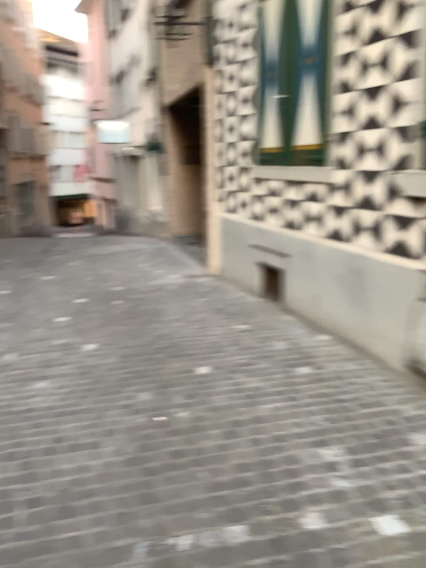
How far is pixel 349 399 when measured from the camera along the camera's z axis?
3257 millimetres

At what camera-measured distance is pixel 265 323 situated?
488 centimetres

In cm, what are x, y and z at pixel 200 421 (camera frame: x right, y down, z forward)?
(-7, 74, 307)

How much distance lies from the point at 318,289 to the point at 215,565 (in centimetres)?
304

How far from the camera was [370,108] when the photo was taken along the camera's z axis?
3755 mm

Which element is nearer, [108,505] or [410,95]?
[108,505]

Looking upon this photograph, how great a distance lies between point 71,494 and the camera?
95.8 inches

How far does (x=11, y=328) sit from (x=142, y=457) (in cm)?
265

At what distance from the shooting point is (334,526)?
215 cm

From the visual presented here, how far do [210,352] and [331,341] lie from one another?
3.14ft

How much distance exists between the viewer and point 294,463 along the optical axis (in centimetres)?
260

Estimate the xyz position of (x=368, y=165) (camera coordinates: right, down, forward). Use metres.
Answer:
(1.06, -0.80, 3.83)

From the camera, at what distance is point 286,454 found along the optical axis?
267 cm

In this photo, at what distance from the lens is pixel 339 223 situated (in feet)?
14.1

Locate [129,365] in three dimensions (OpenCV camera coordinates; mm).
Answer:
(-581, 567, 3948)

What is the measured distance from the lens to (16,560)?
6.77 feet

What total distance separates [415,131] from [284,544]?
243 cm

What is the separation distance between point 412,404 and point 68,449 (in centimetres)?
187

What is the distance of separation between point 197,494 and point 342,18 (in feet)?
11.2
